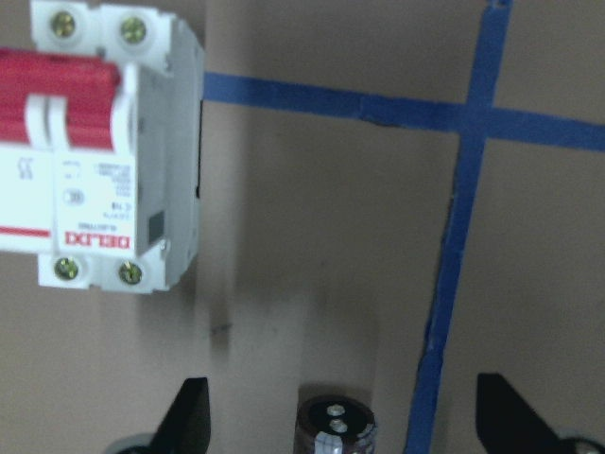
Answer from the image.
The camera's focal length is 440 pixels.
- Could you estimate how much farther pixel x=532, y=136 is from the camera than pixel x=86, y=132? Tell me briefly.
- From the camera, pixel x=532, y=136 is more distant than pixel x=86, y=132 by 5.4 centimeters.
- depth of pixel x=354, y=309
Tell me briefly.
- The distance from the camera to pixel x=354, y=309 is 17.1 centimeters.
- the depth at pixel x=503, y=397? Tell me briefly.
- Seen from the camera, pixel x=503, y=397 lies at a depth of 12.7 centimeters.
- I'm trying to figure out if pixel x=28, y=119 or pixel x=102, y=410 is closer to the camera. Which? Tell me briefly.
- Comparing pixel x=28, y=119 and pixel x=102, y=410, the smaller distance from the camera belongs to pixel x=28, y=119.
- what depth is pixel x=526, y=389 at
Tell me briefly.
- The camera is separated from pixel x=526, y=389 by 17.8 centimeters.
